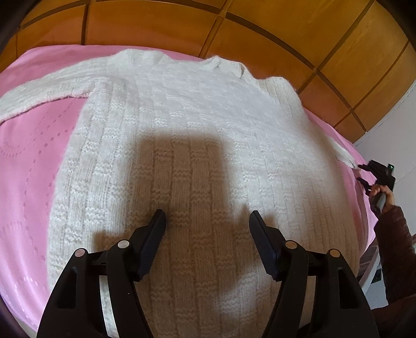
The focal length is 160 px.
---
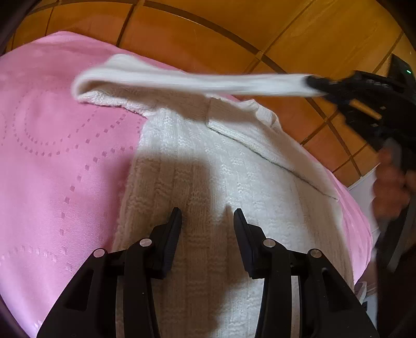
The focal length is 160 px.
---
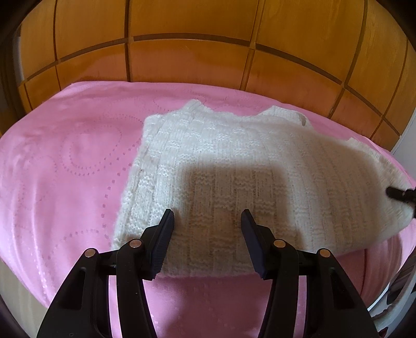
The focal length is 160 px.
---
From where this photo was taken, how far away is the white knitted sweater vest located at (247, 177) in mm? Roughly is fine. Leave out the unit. 153
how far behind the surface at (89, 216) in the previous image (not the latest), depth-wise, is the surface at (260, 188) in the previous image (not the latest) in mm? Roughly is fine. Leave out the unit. 106
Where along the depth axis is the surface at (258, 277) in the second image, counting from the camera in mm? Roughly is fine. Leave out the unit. 67
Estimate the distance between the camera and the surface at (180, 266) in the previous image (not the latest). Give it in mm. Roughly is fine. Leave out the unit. 99
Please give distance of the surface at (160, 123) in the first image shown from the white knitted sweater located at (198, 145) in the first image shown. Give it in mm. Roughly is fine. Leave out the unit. 45
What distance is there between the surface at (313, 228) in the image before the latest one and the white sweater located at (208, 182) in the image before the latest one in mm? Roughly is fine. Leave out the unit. 189
